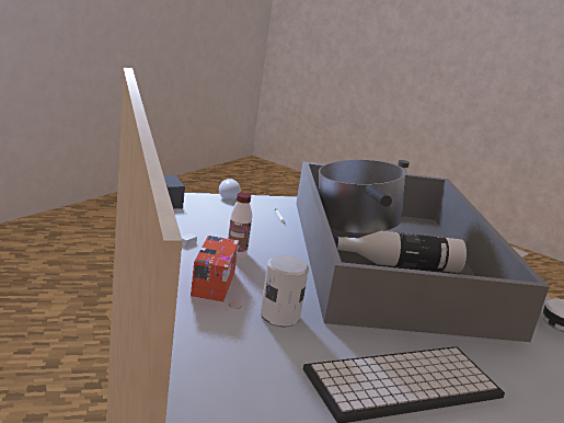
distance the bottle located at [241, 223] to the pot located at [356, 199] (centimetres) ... 26.1
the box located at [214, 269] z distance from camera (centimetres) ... 115.5
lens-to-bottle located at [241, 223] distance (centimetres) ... 132.6
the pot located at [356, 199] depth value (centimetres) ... 138.7
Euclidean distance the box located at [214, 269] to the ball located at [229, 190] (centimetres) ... 50.2
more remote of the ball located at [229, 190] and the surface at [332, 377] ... ball located at [229, 190]
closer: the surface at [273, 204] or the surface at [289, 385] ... surface at [289, 385]
